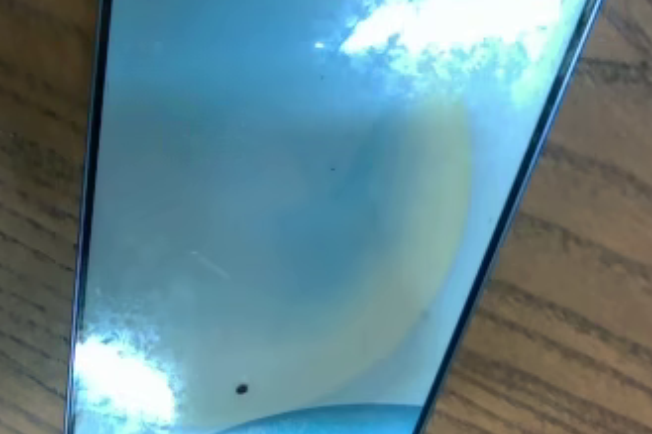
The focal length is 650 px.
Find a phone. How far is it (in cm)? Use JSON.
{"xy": [339, 50], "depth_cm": 9.8}
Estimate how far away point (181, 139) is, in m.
0.103
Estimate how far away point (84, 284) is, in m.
0.116
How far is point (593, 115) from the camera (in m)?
0.115
